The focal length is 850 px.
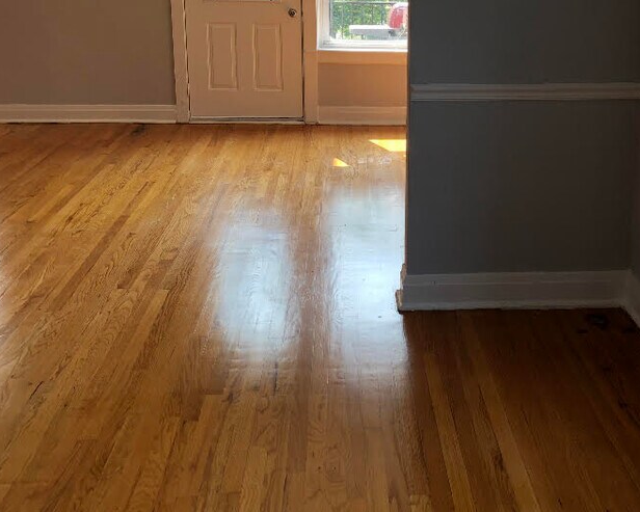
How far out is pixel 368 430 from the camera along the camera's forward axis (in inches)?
104

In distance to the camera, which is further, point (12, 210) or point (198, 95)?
point (198, 95)

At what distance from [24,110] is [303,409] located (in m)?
5.13

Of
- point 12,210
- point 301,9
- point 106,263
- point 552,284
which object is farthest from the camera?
point 301,9

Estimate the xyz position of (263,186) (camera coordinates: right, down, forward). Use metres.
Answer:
(-0.35, -0.43, 5.30)

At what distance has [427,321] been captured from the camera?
337 centimetres

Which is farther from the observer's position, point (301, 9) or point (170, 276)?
point (301, 9)

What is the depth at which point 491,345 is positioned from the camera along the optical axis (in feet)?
10.4

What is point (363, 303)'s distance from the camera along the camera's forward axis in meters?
3.55

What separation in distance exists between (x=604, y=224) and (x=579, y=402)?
3.02 feet

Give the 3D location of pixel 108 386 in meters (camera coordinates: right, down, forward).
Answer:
(-0.70, 0.43, 2.96)

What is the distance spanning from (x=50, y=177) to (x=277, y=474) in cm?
362

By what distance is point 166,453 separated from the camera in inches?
102

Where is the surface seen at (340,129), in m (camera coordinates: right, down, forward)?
(0.16, -1.03, 6.86)

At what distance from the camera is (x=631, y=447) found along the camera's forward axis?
2495 millimetres

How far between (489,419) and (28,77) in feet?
18.0

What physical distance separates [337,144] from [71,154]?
1.87 m

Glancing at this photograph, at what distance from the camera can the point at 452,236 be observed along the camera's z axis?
3381 mm

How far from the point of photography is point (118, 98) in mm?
6979

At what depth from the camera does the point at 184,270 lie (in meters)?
3.96

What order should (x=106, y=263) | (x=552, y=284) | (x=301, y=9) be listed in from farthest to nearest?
(x=301, y=9), (x=106, y=263), (x=552, y=284)

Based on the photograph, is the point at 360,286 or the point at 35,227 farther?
the point at 35,227

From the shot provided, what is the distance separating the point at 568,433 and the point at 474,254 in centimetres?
100
